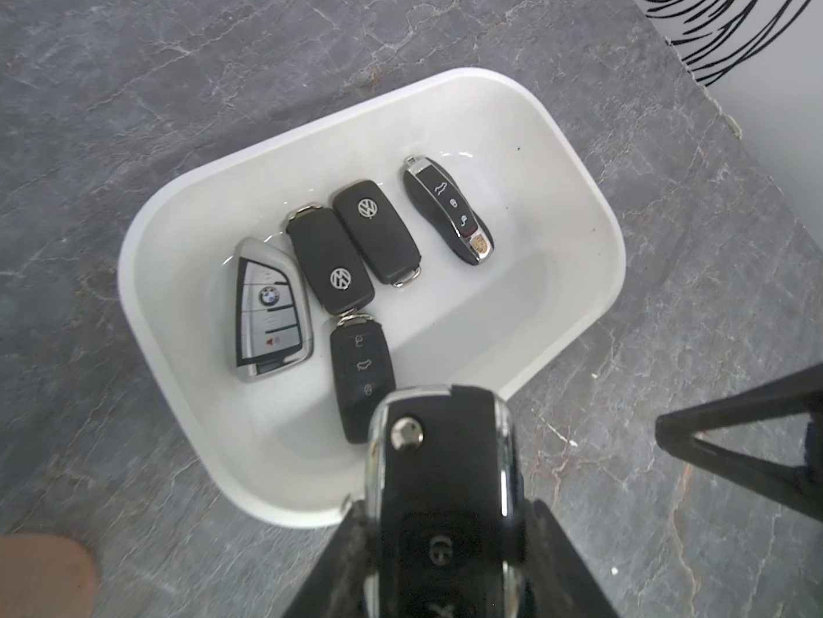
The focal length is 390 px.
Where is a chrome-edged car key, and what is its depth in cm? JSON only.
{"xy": [432, 190], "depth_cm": 26.1}
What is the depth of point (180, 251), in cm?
20.1
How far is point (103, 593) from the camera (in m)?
0.186
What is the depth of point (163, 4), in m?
0.266
